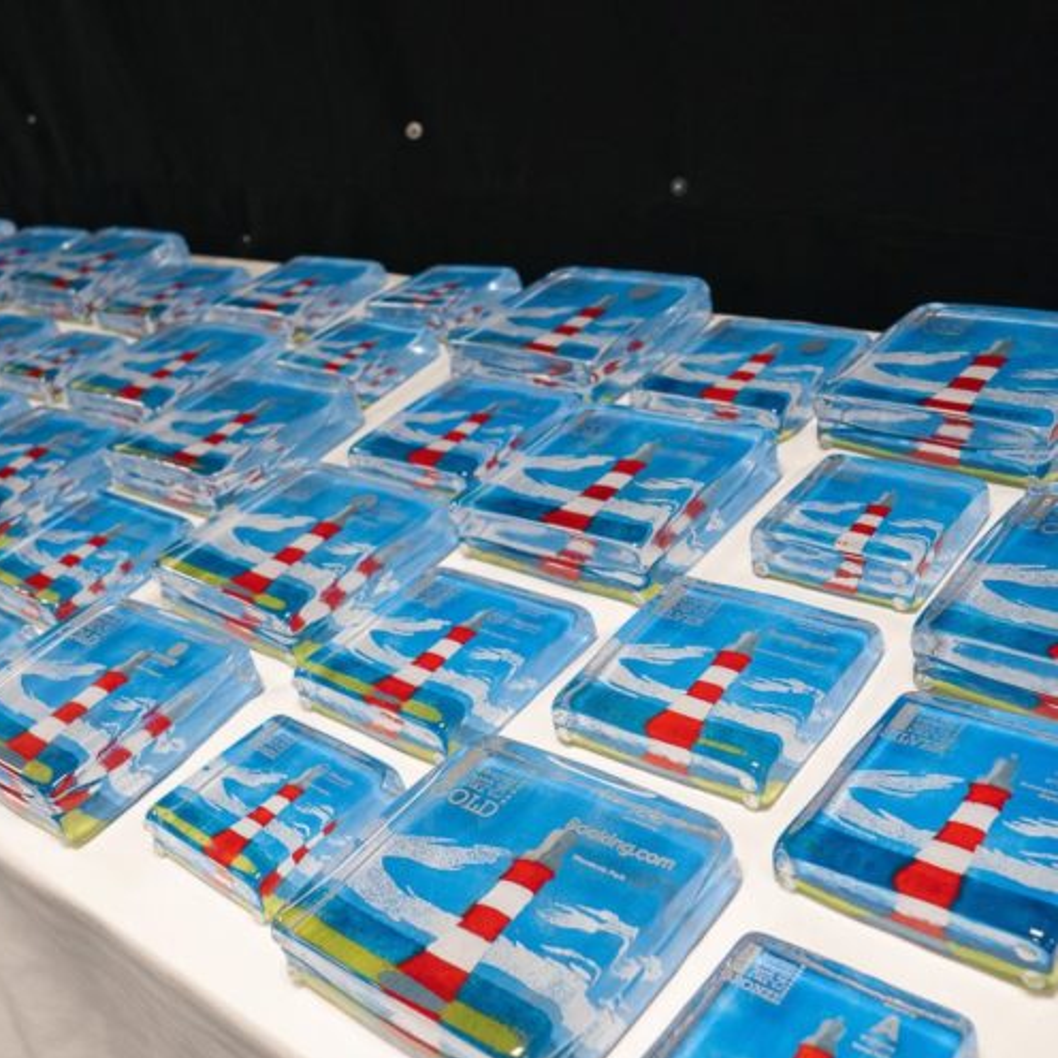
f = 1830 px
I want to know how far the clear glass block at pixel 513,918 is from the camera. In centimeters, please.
~73.0 centimetres
